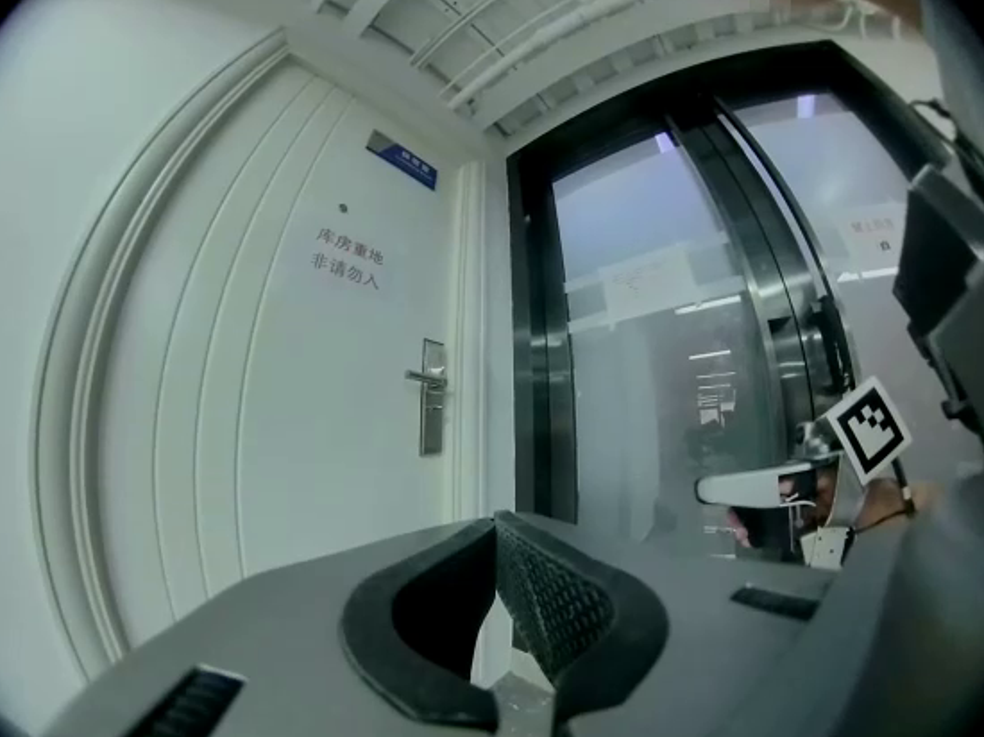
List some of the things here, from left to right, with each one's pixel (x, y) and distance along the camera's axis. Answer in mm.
1. white paper sign: [339, 260], 598 mm
2. white paper sign: [644, 285], 875 mm

